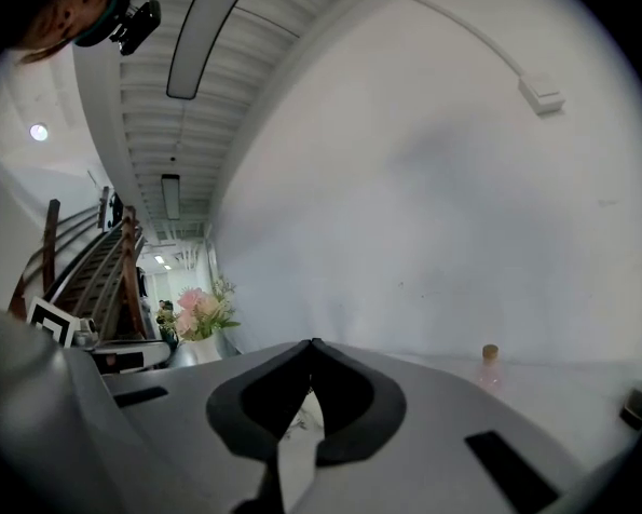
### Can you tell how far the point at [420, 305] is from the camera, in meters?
The depth of the point at [420, 305] is 0.398 meters.

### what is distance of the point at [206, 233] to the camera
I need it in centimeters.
The point at [206, 233] lies at roughly 276.4 centimeters from the camera.

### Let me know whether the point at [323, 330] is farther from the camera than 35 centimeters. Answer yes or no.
yes

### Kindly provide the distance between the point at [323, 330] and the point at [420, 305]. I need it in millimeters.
The distance from the point at [323, 330] to the point at [420, 305] is 433 millimeters.

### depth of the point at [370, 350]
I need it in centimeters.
Along the camera's viewing axis, the point at [370, 350] is 51.5 centimeters out.

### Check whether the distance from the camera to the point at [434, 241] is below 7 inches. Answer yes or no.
no

